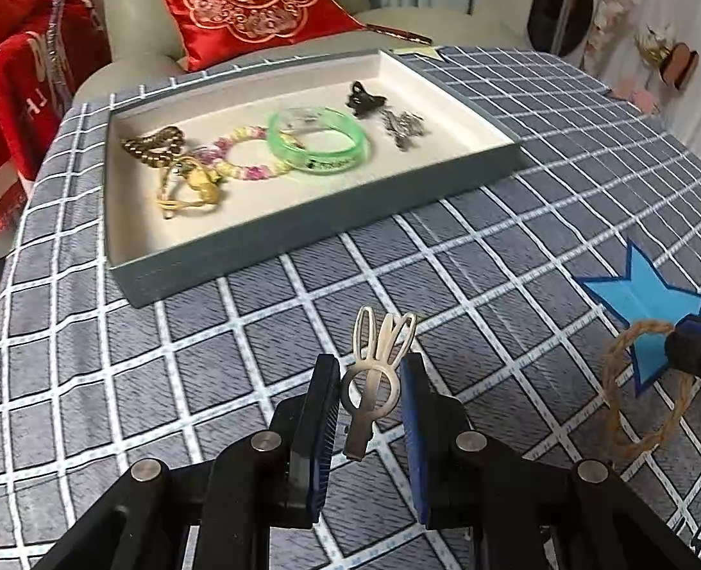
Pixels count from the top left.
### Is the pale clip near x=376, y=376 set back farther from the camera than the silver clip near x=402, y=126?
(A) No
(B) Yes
(A)

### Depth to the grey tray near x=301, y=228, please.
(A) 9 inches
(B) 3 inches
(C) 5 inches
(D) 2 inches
(A)

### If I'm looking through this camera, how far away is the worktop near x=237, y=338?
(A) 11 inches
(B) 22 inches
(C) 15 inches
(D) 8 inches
(D)

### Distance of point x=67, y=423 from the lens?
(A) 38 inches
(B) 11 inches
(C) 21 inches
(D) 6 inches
(D)

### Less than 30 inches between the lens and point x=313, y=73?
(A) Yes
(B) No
(A)

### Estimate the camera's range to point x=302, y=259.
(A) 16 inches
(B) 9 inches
(B)

